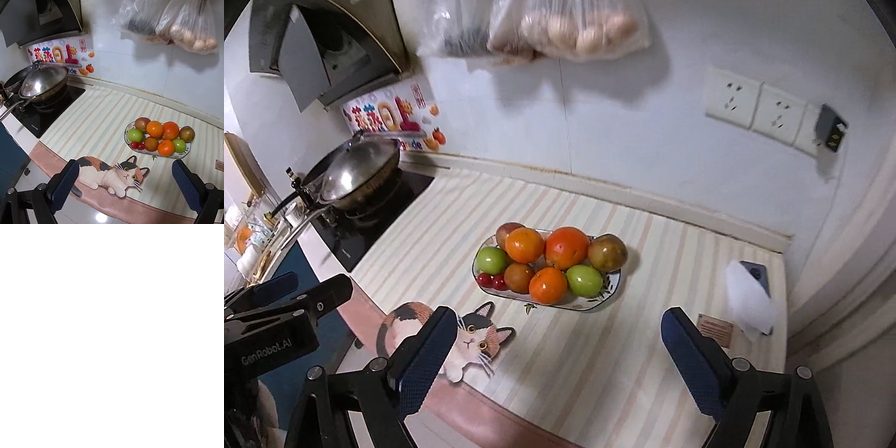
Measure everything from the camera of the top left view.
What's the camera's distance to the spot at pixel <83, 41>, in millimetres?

600

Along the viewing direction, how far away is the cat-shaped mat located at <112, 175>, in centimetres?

38.9

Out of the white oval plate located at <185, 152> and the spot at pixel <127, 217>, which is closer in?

spot at pixel <127, 217>

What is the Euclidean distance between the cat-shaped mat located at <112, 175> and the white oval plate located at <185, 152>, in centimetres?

28.9

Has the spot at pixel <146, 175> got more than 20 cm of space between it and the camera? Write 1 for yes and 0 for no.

1

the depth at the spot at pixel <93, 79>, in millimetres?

754

